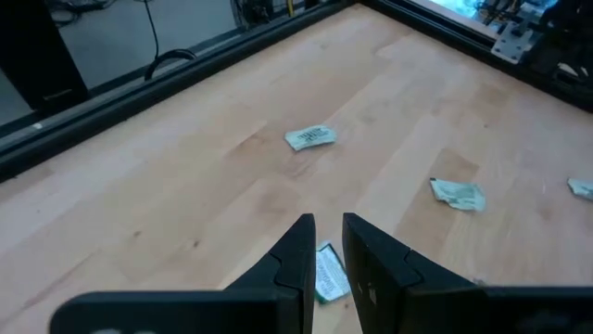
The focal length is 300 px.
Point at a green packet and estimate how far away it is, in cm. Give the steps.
Pixel: (332, 287)
Opposite edges: (320, 246), (335, 298)
Size in the image = √((335 − 320)² + (298 − 246)²) = 54 px
Actual size ≈ 4.6 cm
Depth = focal length × actual size / size in the image = 300 × 4.6 / 54 = 25.6 cm
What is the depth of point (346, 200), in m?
0.314
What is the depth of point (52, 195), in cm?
26.5
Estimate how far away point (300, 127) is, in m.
0.371
